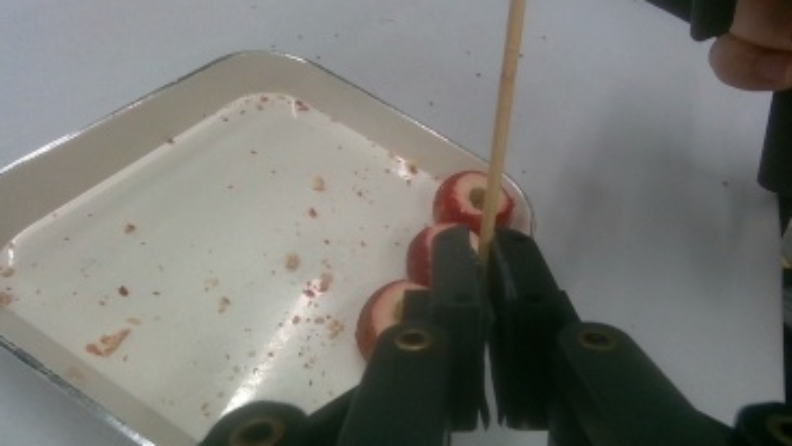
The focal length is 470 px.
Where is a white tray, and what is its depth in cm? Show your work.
Pixel: (198, 230)
Opposite edges: (47, 147), (353, 328)
Span in the image = √((353 - 47)² + (328 - 147)²) = 356 px
Physical span ≈ 11.4 cm
Distance = focal length · physical span / span in the image = 470 · 11.4 / 356 = 15.1 cm
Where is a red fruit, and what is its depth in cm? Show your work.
Pixel: (379, 315)
Opposite edges: (357, 340), (408, 281)
Span in the image = √((408 - 357)² + (340 - 281)²) = 78 px
Physical span ≈ 2.5 cm
Distance = focal length · physical span / span in the image = 470 · 2.5 / 78 = 15.1 cm
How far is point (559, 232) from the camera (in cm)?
21.5
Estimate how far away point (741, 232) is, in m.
0.252
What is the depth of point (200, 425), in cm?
12.8
